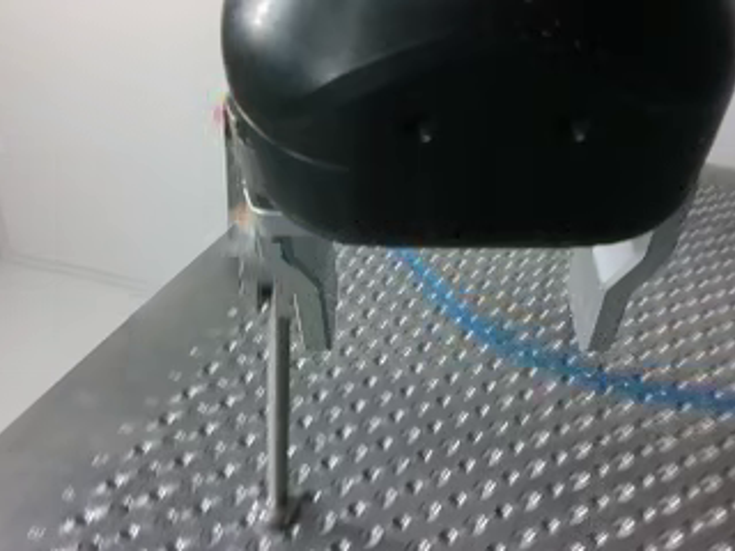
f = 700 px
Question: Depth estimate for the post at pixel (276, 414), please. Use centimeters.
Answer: 26.0 cm.

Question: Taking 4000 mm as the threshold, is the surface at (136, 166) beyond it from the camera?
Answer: No.

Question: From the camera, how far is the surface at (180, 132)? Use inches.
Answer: 55.3 in.

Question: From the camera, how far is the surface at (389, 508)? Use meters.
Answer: 0.296 m.

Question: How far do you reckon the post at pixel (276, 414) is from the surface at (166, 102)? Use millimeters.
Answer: 1235 mm.

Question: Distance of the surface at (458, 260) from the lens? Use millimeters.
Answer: 479 mm.

